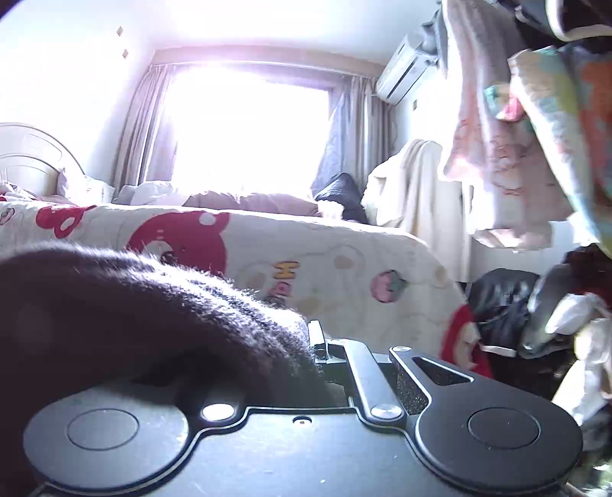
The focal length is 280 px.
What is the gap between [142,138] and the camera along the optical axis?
2.35 metres

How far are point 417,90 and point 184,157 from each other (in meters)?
2.22

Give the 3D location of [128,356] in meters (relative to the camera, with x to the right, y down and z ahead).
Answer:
(-0.053, 0.029, 0.074)

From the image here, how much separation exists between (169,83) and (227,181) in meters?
1.39

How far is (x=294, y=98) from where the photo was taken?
2472mm

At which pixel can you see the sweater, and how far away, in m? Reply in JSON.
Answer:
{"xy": [134, 325], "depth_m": 0.074}

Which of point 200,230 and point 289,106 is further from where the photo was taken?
point 289,106

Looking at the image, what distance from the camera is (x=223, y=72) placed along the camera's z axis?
243.9 centimetres

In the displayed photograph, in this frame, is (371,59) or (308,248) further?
(371,59)

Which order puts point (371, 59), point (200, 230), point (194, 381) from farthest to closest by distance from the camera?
point (371, 59), point (200, 230), point (194, 381)

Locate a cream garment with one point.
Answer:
[413, 187]

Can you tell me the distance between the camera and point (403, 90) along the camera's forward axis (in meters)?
2.08

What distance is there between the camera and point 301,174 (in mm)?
2471

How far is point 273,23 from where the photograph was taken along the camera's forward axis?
2.01m

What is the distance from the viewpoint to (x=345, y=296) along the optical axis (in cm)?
51.2

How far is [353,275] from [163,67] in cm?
326.5

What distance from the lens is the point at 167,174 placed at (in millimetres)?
2448

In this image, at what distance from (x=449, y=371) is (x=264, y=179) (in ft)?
8.35

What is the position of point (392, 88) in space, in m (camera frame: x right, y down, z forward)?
(0.833, -1.576, 2.122)
